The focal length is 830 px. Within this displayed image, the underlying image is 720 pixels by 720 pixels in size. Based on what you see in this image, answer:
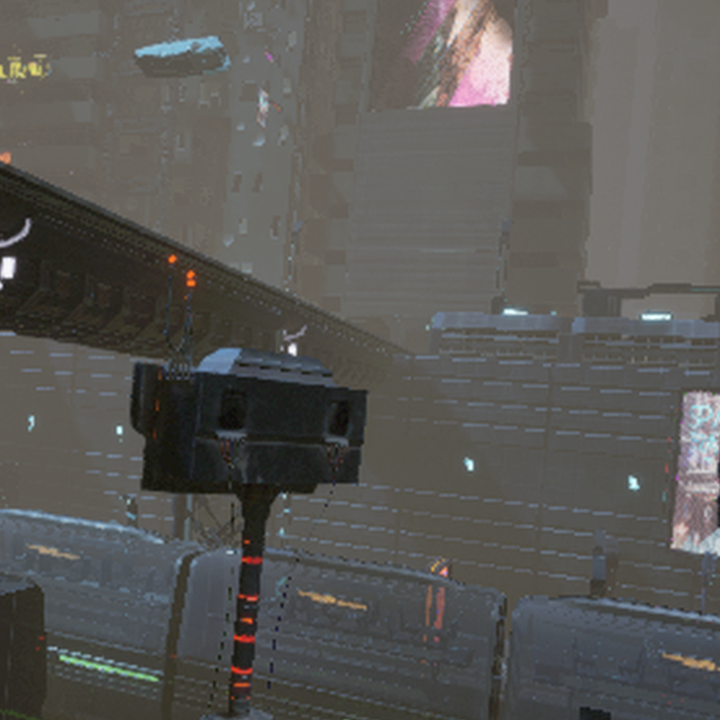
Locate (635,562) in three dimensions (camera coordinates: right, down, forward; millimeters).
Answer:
(10997, 8377, 34953)

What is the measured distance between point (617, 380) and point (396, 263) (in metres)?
18.0

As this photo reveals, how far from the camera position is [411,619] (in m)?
37.1

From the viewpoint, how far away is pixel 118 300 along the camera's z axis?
1649 centimetres

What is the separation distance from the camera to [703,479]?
3486 cm

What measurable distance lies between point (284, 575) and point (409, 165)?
88.8 feet

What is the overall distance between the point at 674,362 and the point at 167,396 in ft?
98.6

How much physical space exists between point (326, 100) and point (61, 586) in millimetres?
50178

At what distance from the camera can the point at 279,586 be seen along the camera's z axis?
111ft

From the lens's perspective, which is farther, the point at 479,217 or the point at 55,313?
the point at 479,217

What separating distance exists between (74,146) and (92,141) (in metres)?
1.44

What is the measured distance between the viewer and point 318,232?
5489 centimetres

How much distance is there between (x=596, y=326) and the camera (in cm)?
3681

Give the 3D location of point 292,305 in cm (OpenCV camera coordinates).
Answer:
(-215, -157, 2490)

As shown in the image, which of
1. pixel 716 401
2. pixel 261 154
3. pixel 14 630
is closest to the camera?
pixel 14 630

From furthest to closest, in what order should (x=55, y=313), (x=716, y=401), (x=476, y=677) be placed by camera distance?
(x=716, y=401)
(x=476, y=677)
(x=55, y=313)

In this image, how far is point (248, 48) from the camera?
183ft

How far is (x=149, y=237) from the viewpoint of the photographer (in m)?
16.1

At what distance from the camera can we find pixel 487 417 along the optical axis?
36.9 m

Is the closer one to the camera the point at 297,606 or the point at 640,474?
the point at 297,606

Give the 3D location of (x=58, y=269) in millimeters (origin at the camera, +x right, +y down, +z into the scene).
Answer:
(-5728, -1688, 15225)

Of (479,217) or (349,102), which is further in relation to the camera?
(349,102)

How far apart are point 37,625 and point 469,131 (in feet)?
131
